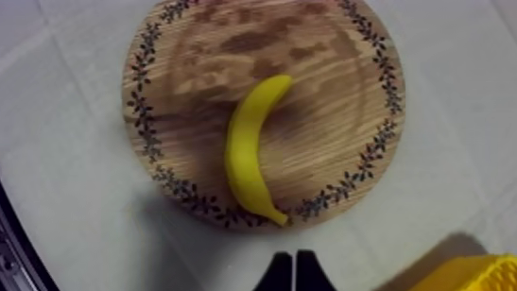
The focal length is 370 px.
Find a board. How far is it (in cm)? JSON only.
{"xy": [330, 86], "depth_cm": 38.5}
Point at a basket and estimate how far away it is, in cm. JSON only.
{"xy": [509, 284], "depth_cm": 38.0}
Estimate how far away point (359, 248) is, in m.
0.393
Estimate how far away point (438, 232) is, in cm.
41.7
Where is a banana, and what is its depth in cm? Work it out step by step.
Pixel: (248, 155)
Edges: (255, 214), (259, 83)
Apparent size = √((259 − 255)² + (214 − 83)²) = 131 px
True size ≈ 12.3 cm
Depth = focal length × true size ÷ apparent size = 370 × 12.3 ÷ 131 = 34.7 cm
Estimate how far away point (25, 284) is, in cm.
30.4
